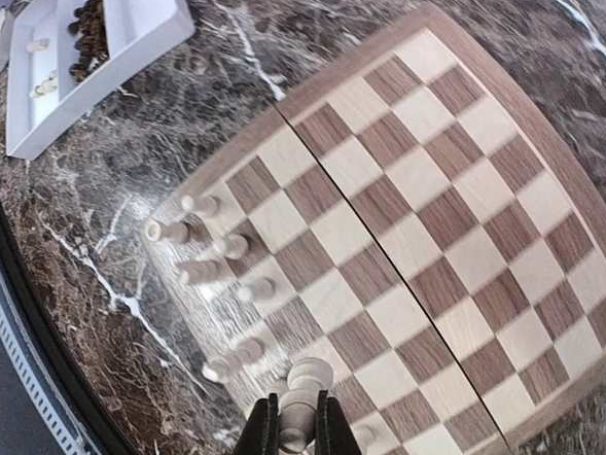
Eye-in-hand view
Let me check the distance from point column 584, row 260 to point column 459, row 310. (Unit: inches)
3.7 inches
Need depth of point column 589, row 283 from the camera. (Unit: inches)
6.8 inches
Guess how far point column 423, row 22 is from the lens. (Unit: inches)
8.4 inches
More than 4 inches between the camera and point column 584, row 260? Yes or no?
yes
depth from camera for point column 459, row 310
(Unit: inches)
7.6 inches
